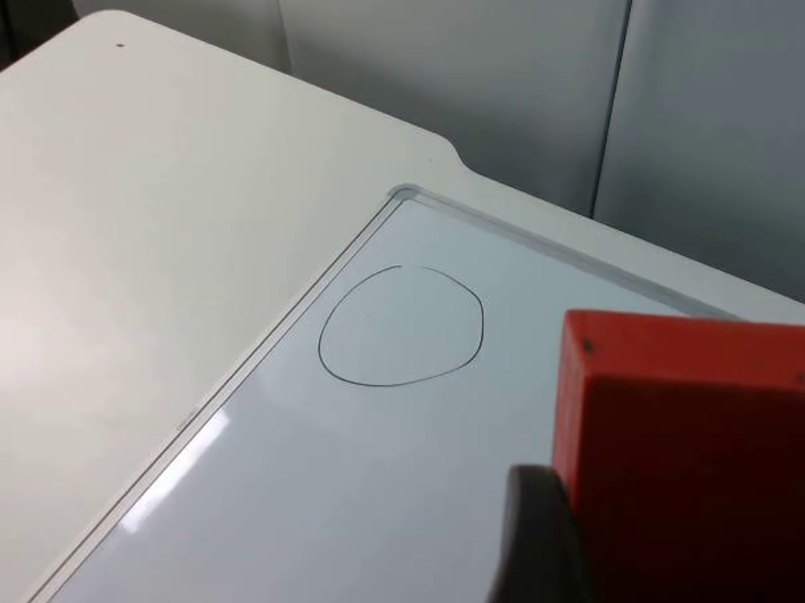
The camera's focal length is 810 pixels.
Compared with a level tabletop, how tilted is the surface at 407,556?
1°
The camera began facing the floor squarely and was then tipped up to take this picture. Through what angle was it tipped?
40°
